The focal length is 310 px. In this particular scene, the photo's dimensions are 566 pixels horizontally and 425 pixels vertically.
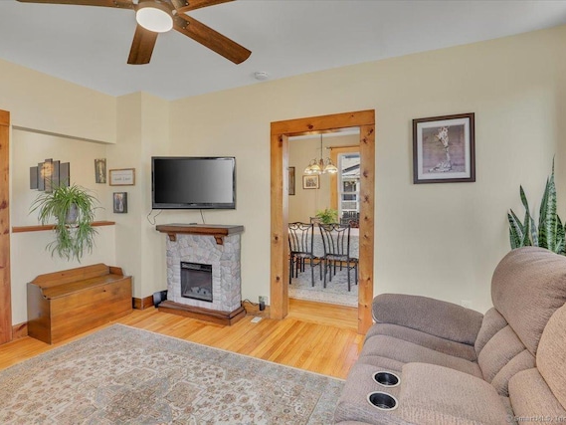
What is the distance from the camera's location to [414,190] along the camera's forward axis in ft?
9.25

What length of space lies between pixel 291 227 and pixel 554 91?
11.9ft

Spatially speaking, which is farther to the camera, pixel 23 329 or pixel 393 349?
pixel 23 329

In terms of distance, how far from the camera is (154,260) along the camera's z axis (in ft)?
12.6

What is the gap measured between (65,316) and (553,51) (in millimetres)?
4717

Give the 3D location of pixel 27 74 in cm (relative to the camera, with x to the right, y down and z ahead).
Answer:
(-251, -135, 298)

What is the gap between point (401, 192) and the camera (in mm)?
2860

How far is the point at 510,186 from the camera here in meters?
2.52

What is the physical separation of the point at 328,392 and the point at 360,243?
1.38 m

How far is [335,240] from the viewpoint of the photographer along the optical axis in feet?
15.1

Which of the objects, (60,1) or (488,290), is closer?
(60,1)

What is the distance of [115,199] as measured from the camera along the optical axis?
383 cm

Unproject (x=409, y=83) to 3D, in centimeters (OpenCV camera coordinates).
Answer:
(114, -117, 283)

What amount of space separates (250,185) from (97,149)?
217cm

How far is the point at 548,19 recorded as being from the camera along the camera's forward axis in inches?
90.0

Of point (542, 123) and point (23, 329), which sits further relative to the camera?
point (23, 329)

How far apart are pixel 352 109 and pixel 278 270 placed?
1.84 meters

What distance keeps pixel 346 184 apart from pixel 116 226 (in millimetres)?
4557

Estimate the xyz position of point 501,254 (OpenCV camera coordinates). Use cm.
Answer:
(177, 34, 255)

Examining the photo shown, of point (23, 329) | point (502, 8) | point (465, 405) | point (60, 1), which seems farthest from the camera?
point (23, 329)

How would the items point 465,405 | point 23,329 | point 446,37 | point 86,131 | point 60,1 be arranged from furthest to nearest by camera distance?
1. point 86,131
2. point 23,329
3. point 446,37
4. point 60,1
5. point 465,405

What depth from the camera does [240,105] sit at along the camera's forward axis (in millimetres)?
3564

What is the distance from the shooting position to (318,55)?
9.23 ft
